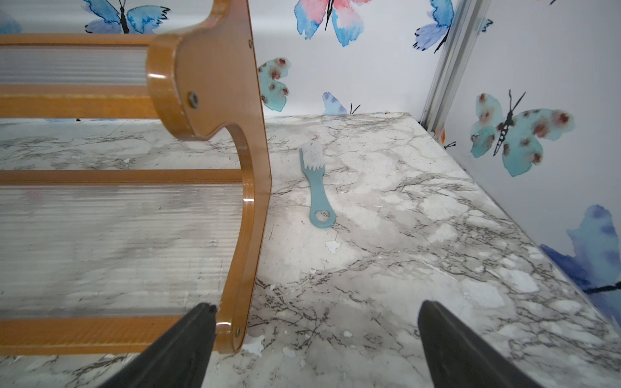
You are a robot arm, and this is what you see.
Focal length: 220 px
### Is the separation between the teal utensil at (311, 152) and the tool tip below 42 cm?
Yes

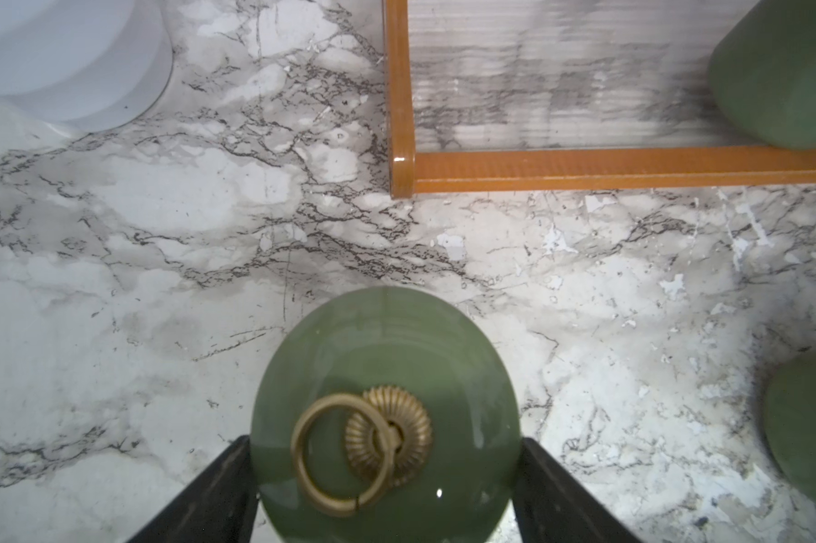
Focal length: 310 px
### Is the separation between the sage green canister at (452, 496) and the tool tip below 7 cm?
Yes

